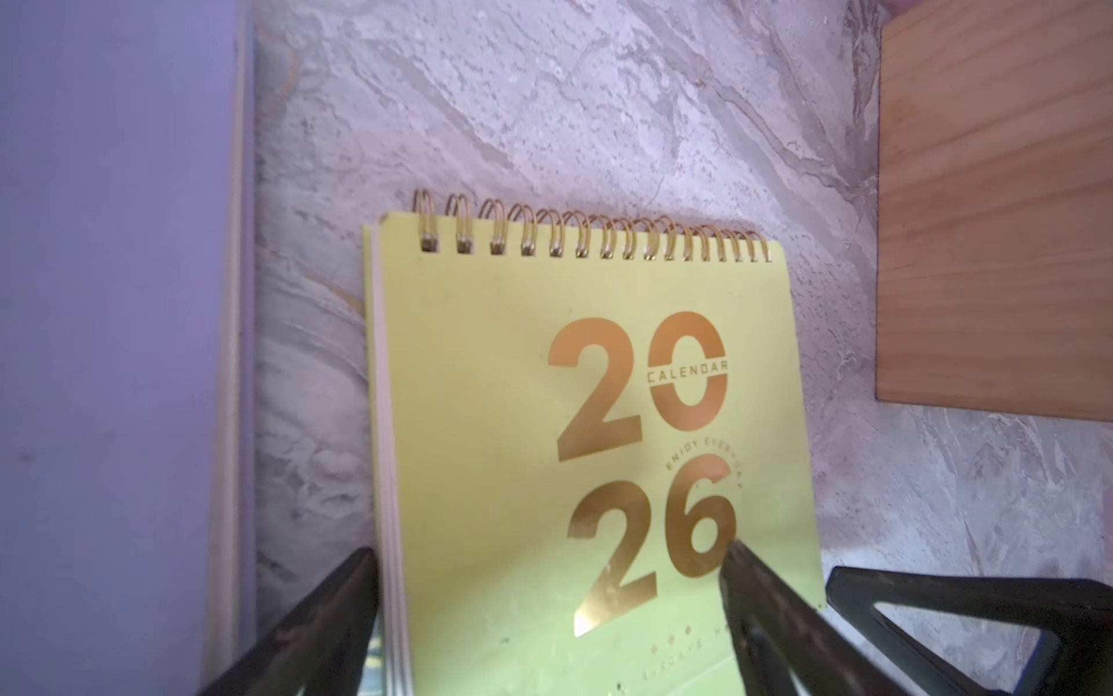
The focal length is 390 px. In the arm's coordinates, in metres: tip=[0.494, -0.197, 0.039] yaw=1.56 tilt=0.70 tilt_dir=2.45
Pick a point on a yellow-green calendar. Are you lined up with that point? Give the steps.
Yellow-green calendar: at (589, 431)
Spot straight below the gripper: (539, 550)
Error right in the picture ≈ 0.016 m
Error up in the picture ≈ 0.027 m
Picture right, in the arm's axes = (cos(yaw), sin(yaw)) = (cos(1.56), sin(1.56)) = (0.011, 1.000)
Picture up, in the arm's axes = (-sin(yaw), cos(yaw)) = (-1.000, 0.011)
Move = error right × picture right + error up × picture up = 0.016 × (0.011, 1.000) + 0.027 × (-1.000, 0.011) = (-0.027, 0.016) m
New position = tip + move = (0.494, -0.197) + (-0.027, 0.016) = (0.467, -0.181) m
Distance to move = √((-0.027)² + 0.016²) = 0.031 m
Lined up (within 0.02 m)? 0.031 ≥ 0.02, so no
